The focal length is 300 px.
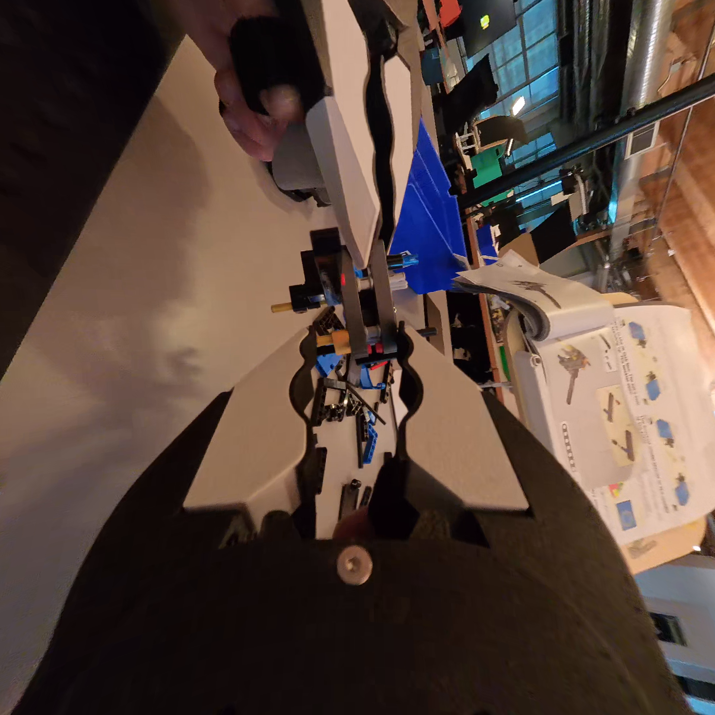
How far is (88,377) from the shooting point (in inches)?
5.74

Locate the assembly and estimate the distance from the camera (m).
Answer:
[367, 309], 0.149 m

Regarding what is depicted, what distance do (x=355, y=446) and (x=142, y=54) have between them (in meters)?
0.34

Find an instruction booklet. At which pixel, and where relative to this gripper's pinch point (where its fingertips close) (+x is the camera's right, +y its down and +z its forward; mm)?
(603, 406), offset (304, 75, 218)

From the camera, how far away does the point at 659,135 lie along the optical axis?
436.6 centimetres

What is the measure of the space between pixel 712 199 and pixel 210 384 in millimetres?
6319

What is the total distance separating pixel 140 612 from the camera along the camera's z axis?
0.04m

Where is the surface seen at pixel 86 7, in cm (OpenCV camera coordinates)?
(-14.6, -19.0, 16.2)

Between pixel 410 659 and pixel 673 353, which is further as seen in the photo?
pixel 673 353

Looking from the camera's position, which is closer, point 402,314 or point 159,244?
point 159,244

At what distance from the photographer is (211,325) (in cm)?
20.7

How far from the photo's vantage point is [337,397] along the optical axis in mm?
313

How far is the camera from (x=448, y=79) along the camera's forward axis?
3264 mm

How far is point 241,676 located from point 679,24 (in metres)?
6.58

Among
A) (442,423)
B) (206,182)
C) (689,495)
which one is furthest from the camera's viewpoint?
(689,495)

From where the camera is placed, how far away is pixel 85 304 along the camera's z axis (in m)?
0.15

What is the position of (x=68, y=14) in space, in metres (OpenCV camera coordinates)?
(-0.148, -0.175, 0.154)

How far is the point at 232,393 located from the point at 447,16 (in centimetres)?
653.4

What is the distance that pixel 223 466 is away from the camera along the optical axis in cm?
6.9
